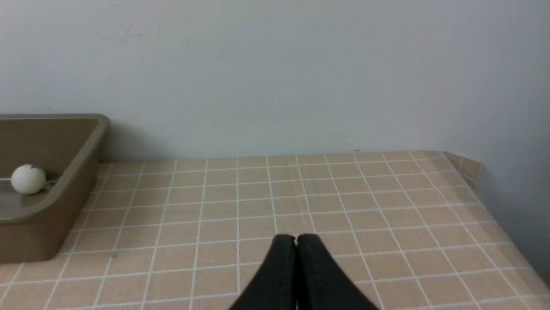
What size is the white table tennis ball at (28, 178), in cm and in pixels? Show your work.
True size ≈ 4.0 cm
Edge pixels: (28, 164), (28, 193)
Apparent size = 193 - 164 = 29 px
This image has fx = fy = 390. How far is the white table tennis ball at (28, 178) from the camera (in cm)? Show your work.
Depth = focal length × true size / apparent size = 390 × 4.0 / 29 = 53.8 cm
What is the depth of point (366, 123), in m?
0.634
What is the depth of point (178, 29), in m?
0.530
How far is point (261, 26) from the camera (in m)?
0.536
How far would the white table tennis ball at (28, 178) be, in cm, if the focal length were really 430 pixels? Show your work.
Depth = focal length × true size / apparent size = 430 × 4.0 / 29 = 59.3 cm
